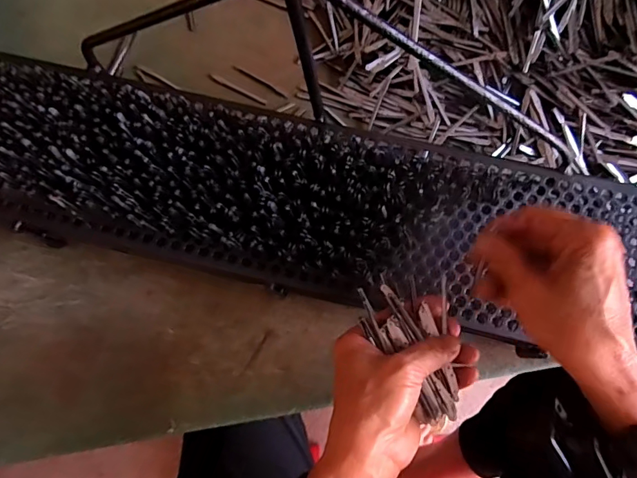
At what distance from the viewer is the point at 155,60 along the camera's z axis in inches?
20.75

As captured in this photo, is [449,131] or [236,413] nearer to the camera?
[236,413]

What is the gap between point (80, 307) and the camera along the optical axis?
458mm

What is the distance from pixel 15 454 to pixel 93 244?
0.19m

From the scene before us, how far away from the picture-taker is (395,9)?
47.6 centimetres

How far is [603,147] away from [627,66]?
77mm

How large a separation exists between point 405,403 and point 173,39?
1.524 feet

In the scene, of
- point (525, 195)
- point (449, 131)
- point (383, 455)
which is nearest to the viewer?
point (383, 455)

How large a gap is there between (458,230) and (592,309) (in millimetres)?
145

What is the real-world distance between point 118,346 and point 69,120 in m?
0.20

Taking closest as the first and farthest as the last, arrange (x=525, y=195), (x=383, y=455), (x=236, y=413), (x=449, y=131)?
(x=383, y=455) → (x=525, y=195) → (x=236, y=413) → (x=449, y=131)

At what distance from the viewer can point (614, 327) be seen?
231 millimetres

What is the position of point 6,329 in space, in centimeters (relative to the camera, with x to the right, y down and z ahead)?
(-27.5, 8.2, 45.1)

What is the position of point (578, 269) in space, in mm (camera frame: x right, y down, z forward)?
(145, 17, 241)

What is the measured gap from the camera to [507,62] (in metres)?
0.43

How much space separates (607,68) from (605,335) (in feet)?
0.94

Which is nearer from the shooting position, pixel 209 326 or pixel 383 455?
pixel 383 455

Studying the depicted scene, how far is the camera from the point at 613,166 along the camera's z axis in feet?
1.37

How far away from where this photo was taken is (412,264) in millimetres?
365

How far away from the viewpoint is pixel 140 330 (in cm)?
44.6

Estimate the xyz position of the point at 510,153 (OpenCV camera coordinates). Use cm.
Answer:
(19.3, -8.5, 44.2)

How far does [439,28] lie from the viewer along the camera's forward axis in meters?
0.45

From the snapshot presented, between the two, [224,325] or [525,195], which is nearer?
[525,195]
